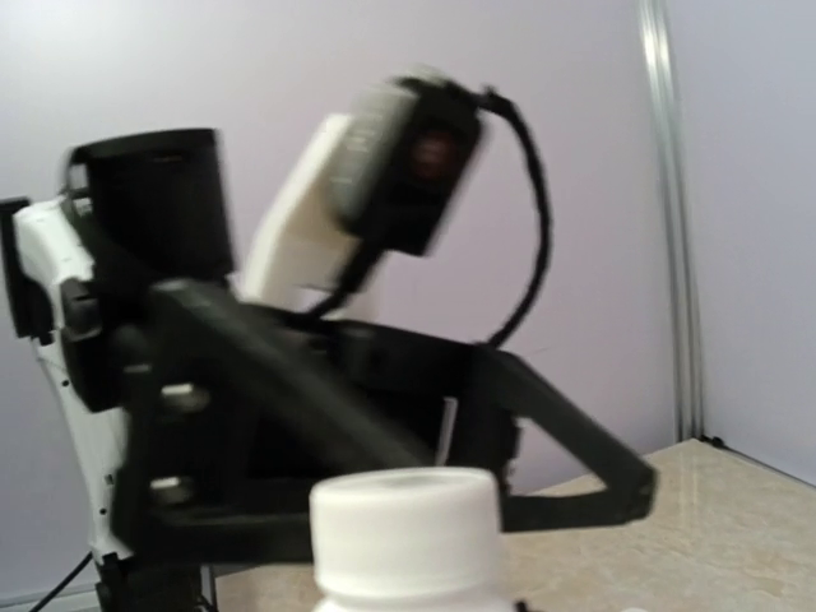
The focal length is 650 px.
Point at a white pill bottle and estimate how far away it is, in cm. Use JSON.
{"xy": [406, 541], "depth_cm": 7.5}
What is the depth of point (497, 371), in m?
0.217
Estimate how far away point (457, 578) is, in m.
0.075
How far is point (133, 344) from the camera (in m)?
0.244
